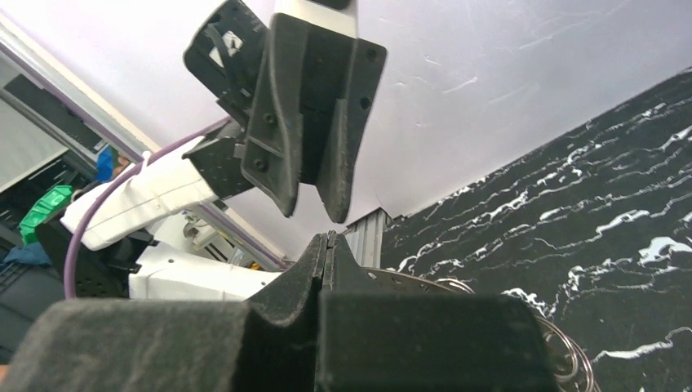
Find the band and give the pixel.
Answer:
(408, 282)

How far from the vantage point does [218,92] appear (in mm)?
300

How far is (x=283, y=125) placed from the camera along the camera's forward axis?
0.626ft

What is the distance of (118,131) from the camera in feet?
2.231

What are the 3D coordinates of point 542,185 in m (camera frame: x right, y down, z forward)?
(0.283, -0.020, 0.509)

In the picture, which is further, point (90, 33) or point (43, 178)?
point (43, 178)

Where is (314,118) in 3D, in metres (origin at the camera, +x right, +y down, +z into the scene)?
(-0.021, -0.053, 0.230)

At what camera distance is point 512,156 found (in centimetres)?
59.7

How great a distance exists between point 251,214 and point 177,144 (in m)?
0.457

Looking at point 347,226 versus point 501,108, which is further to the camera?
point 347,226

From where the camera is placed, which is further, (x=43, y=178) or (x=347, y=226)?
(x=43, y=178)

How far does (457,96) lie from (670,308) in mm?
409

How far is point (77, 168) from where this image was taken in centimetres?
262.1

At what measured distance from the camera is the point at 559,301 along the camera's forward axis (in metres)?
0.378

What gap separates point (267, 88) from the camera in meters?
0.215

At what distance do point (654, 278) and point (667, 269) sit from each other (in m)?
0.014

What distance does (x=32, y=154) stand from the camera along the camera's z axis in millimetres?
2419

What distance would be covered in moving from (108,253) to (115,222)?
64 mm
